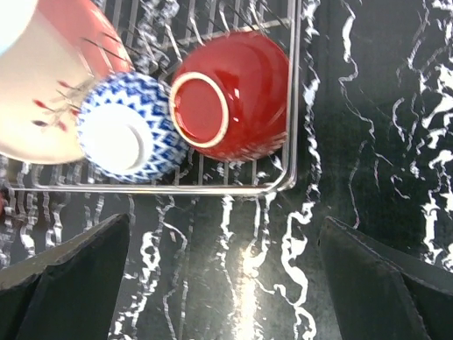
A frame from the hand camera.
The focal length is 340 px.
[INFO] the blue-white patterned bowl @ (x=126, y=132) or the rack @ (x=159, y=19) closer to end-of-arm tool: The blue-white patterned bowl.
[INFO] the red bowl @ (x=230, y=91) L-R distance from jaws: Right: 0.007 meters.
[INFO] forward reach from the fingertips to the red bowl @ (x=230, y=91): 0.133 meters.
